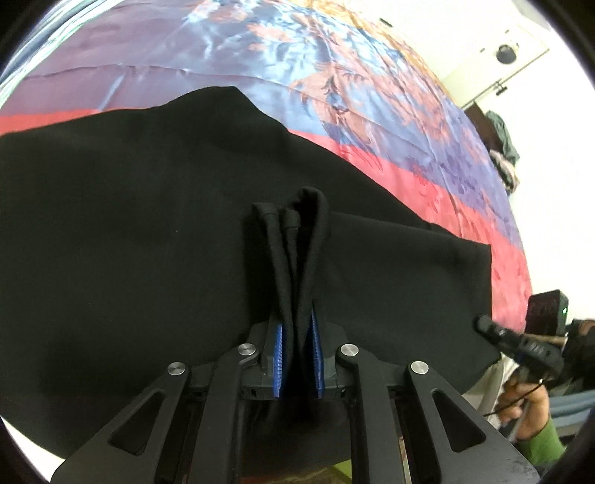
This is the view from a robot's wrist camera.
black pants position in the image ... (130, 242)
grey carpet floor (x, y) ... No grey carpet floor in this image
